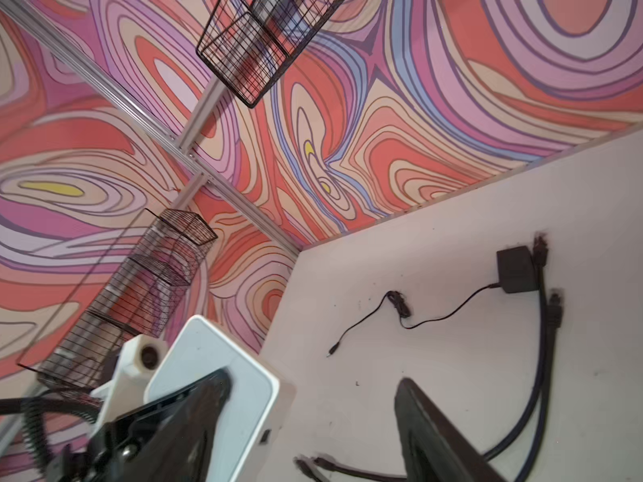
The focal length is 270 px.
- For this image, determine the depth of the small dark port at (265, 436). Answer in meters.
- It's roughly 0.158 m from the lens.
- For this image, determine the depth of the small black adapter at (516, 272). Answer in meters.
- It's roughly 0.339 m from the lens.
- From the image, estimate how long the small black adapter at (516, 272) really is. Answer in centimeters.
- 5.6 cm.
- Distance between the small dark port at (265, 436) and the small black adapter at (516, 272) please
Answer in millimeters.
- About 350 mm, straight-line.
